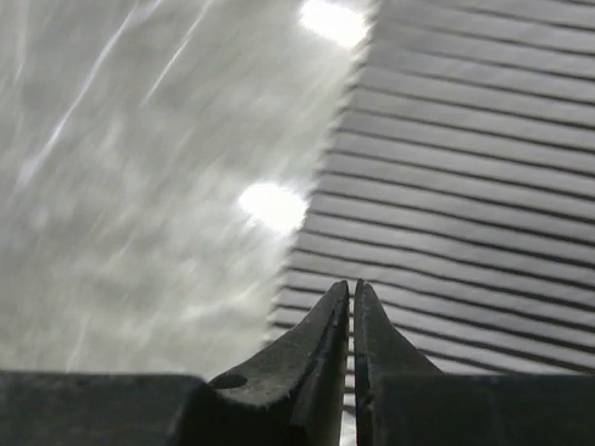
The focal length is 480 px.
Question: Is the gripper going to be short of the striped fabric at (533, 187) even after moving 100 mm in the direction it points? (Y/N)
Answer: N

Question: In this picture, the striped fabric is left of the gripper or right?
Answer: right

